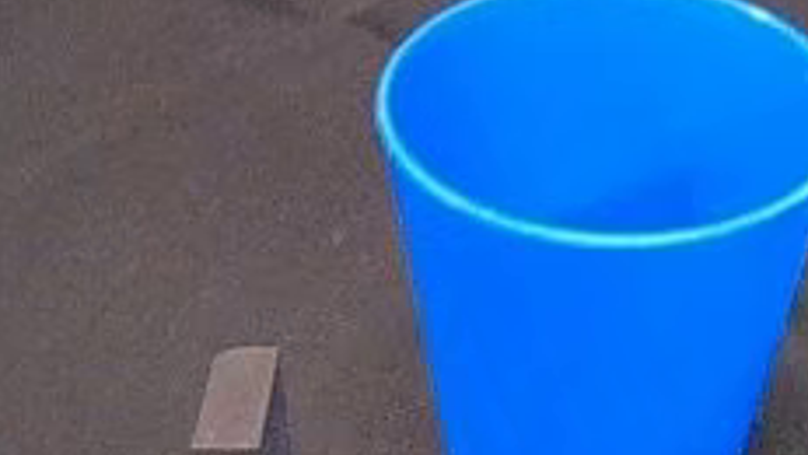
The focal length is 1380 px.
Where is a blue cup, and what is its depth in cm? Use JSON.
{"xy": [613, 148], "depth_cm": 22.8}
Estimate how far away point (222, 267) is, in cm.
27.7
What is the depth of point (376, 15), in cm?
36.0
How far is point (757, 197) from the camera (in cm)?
21.3
